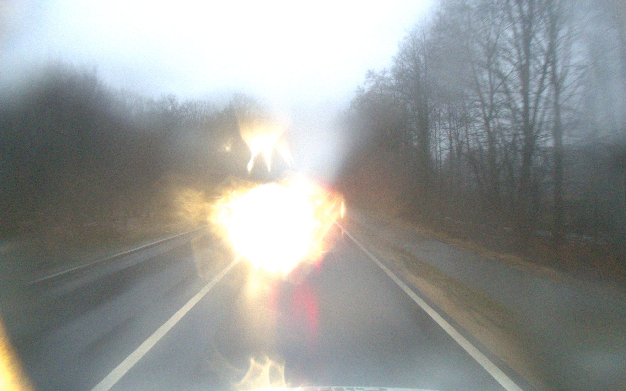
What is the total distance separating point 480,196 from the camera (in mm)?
28031

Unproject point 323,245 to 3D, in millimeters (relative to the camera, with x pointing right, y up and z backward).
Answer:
(273, -2412, -25056)

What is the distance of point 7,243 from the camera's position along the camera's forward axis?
18.7m

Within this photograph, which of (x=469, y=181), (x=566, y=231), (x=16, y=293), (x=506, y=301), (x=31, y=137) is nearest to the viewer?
(x=506, y=301)

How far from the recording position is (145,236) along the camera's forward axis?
19.4 meters

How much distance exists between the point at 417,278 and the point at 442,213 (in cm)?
3036

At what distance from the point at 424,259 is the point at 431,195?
24690mm

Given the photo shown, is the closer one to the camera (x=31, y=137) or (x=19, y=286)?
(x=19, y=286)

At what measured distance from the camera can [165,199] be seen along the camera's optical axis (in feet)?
139

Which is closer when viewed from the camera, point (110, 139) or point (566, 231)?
point (566, 231)

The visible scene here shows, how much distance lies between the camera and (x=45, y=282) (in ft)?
31.3

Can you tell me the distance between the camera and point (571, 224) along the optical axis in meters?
18.3

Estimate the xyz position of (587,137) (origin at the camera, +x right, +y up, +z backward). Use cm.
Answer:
(960, 189, -1878)

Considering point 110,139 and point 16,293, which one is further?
point 110,139

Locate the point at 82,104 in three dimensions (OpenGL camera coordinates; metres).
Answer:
(-13.80, 4.88, -30.79)

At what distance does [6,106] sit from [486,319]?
91.0 ft

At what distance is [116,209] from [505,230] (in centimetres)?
2078

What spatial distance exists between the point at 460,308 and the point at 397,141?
103 feet

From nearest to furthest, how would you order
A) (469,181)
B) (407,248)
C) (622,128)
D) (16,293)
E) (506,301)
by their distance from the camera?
(506,301) < (16,293) < (407,248) < (622,128) < (469,181)

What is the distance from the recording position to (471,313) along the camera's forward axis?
23.8 feet

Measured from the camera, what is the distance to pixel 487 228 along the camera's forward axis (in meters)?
28.0

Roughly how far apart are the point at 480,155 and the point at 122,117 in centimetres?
2079

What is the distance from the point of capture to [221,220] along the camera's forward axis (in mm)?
34827
